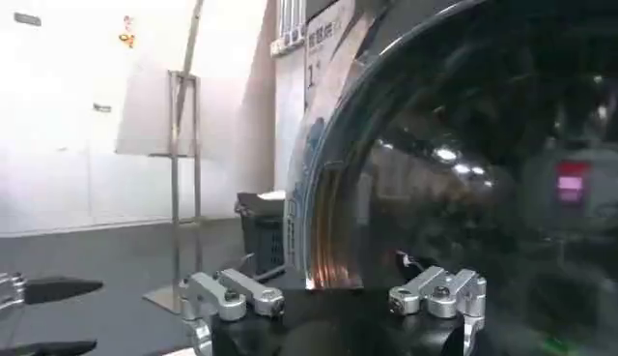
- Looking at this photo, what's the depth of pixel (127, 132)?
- In this image, the depth of pixel (127, 132) is roughly 1.29 m.
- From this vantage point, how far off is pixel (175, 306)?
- The depth of pixel (175, 306) is 1.45 m.
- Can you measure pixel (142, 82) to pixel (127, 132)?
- As the crow flies, pixel (142, 82) to pixel (127, 132) is 0.21 m.
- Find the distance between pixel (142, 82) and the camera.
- As far as I can tell, pixel (142, 82) is 1.27 m from the camera.
